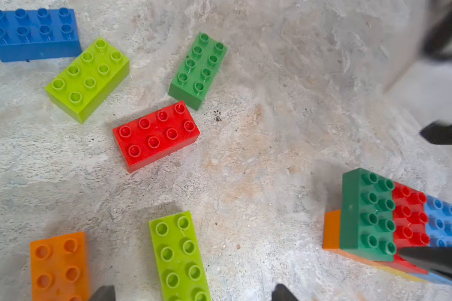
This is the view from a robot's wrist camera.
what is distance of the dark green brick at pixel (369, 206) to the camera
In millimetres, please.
200
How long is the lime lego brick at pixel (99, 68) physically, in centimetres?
6.2
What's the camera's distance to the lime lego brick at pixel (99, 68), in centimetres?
19.9
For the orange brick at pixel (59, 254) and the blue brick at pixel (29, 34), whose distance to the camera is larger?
blue brick
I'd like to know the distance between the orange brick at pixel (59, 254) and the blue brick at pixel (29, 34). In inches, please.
6.2
